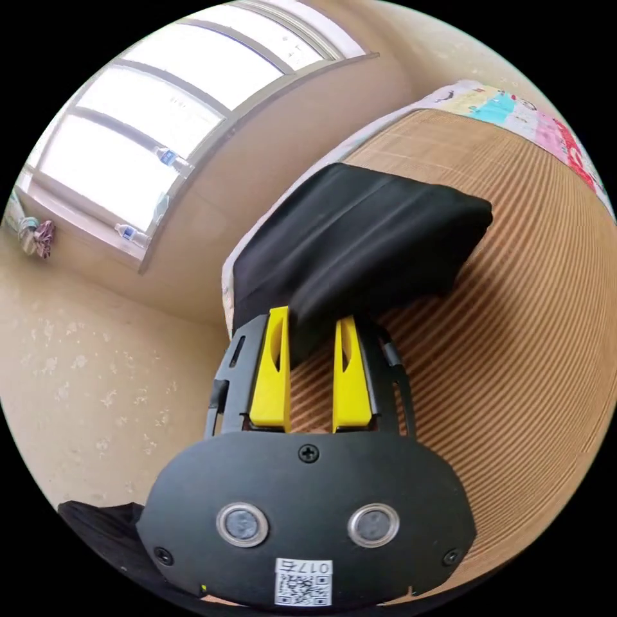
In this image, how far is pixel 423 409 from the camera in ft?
0.422

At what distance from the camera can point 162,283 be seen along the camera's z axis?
91.7cm

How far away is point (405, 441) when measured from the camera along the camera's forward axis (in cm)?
4.5

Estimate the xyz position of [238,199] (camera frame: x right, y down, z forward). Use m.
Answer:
(-0.344, -0.600, 0.787)

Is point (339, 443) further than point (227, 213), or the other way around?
point (227, 213)

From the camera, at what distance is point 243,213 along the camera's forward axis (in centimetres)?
84.8

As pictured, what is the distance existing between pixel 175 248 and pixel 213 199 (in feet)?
1.149

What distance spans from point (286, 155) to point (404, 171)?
78.3 centimetres

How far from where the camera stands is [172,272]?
0.904 m

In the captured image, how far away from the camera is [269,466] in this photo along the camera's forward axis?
0.134ft

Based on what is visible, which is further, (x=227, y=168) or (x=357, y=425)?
(x=227, y=168)

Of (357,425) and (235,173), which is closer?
(357,425)

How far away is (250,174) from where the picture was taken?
0.722 meters

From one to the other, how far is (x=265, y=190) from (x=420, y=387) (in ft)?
3.358

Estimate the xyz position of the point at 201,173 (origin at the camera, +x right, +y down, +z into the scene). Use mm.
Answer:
(-507, -695, 635)

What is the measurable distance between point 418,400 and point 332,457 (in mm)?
138

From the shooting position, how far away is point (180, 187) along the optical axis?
636 mm

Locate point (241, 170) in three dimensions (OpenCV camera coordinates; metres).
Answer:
(-0.314, -0.719, 0.694)

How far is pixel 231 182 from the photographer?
0.715 meters

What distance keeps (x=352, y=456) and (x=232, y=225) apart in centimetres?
106.6

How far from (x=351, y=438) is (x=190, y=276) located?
1.206 meters
